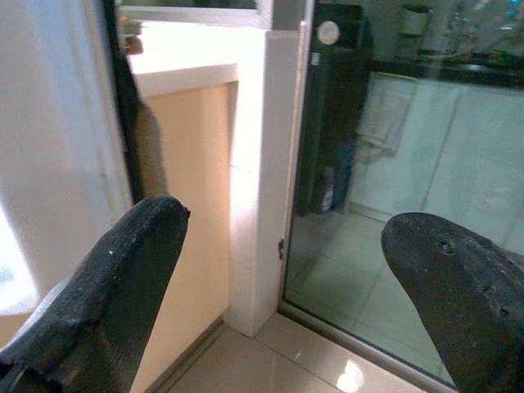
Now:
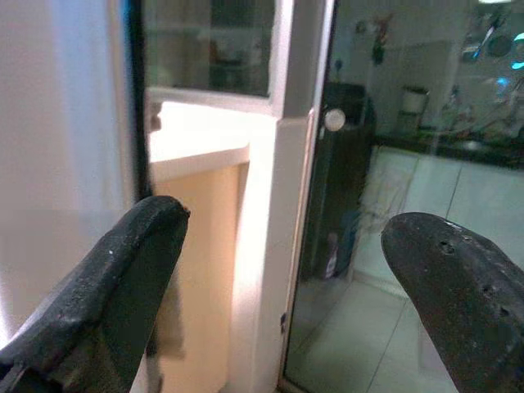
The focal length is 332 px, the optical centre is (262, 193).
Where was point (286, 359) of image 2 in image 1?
[285, 284]
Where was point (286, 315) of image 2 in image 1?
[283, 242]
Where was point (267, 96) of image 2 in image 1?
[254, 7]
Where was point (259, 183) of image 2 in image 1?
[250, 104]
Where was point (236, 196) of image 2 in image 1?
[227, 120]
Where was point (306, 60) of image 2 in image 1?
out of view
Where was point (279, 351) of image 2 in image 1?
[278, 277]
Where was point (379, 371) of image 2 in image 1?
[374, 292]
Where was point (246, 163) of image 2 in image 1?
[236, 82]
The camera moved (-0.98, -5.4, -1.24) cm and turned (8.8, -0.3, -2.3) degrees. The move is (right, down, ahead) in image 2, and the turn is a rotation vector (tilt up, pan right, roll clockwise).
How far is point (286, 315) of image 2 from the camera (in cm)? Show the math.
Same point in image 1: (283, 242)
Lens distortion: small
Without the rotation = (283, 242) rotated by (-8.8, 0.3, 2.3) degrees = (282, 297)
Parallax in y = 297 − 315 = -18 px
Pixels from centre = 297 − 193 = 104 px
Depth = (focal length × move down − pixels from centre × move ahead) / parallax = (332 × (-5.4) − 104 × (-1.24)) / (-18) = (-1792.8 − (-128.96)) / (-18) = -1663.84 / (-18) = 92.4 cm
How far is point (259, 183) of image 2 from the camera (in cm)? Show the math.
Same point in image 1: (250, 104)
Lens distortion: small
Without the rotation = (250, 104) rotated by (-8.8, 0.3, 2.3) degrees = (255, 157)
Parallax in y = 157 − 183 = -26 px
Pixels from centre = 157 − 193 = -36 px
Depth = (focal length × move down − pixels from centre × move ahead) / parallax = (332 × (-5.4) − (-36) × (-1.24)) / (-26) = (-1792.8 − 44.64) / (-26) = -1837.44 / (-26) = 70.7 cm
